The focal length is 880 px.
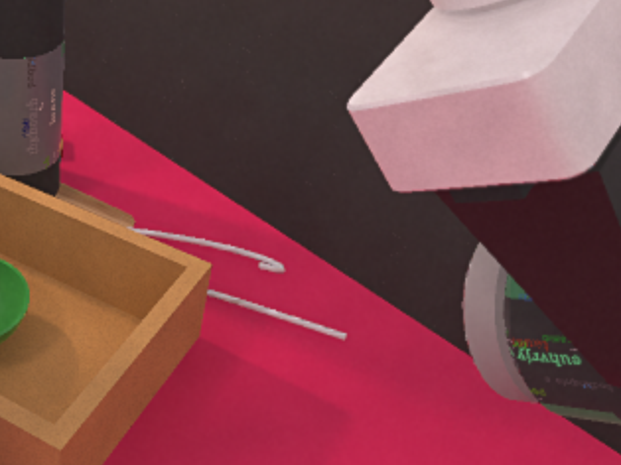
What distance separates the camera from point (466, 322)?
12.58 inches

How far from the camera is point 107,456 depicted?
58.1cm

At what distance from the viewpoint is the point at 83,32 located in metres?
1.300

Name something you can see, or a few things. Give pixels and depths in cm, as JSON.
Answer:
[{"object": "bottle", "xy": [12, 22], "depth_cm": 64.9}]

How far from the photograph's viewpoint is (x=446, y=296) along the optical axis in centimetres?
108.1

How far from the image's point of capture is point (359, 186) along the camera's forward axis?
1.093m

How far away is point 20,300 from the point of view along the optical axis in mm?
639
